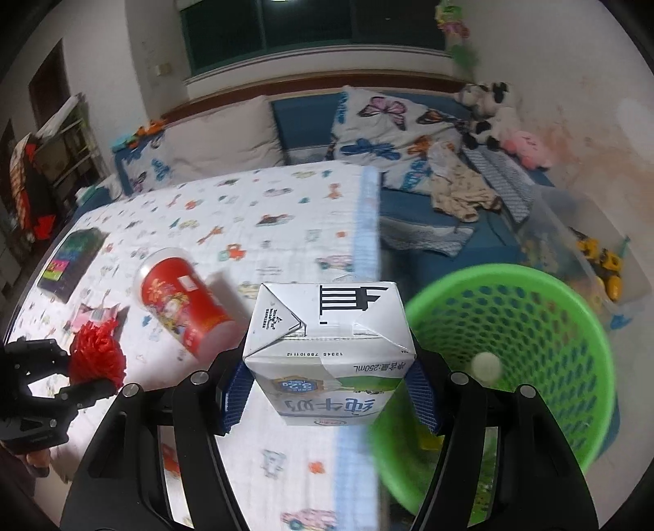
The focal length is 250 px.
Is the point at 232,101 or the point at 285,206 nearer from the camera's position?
the point at 285,206

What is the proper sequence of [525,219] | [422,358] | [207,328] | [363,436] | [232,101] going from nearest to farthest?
[422,358] → [363,436] → [207,328] → [525,219] → [232,101]

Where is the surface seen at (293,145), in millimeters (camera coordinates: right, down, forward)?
(-173, -580, 1131)

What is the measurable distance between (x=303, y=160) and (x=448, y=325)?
110.2cm

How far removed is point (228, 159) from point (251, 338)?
115.5 cm

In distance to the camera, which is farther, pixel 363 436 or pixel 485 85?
pixel 485 85

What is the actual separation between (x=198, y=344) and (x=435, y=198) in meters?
0.904

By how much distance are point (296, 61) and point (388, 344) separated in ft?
6.416

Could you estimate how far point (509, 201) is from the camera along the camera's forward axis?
0.708 m

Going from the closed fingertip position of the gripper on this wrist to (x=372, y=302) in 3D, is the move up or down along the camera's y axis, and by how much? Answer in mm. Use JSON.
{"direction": "up", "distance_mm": 20}

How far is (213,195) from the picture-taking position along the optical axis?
47.6 cm

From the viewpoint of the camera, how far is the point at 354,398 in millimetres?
102

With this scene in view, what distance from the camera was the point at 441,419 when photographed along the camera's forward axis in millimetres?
60

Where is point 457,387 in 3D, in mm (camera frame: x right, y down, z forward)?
(42, 41, 68)

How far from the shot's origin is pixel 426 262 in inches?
27.05

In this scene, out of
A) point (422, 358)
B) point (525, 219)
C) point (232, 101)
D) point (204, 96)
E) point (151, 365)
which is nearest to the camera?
point (422, 358)

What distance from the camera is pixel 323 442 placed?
0.570ft

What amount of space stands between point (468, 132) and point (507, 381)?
106.9cm

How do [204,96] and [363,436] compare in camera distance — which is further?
[204,96]

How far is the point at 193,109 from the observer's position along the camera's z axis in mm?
1237

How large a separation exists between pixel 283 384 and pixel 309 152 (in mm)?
1213

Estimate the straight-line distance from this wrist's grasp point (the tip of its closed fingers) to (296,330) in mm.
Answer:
43

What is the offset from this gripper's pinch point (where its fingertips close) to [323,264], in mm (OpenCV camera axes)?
(-7, -35, 184)

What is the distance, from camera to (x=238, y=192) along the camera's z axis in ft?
1.528

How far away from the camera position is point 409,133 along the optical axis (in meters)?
0.939

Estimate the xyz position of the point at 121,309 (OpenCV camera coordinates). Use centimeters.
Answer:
(-32.1, 7.2, 28.7)

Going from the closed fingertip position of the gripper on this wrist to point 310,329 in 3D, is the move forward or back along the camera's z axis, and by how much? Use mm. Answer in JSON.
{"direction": "back", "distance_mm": 39}
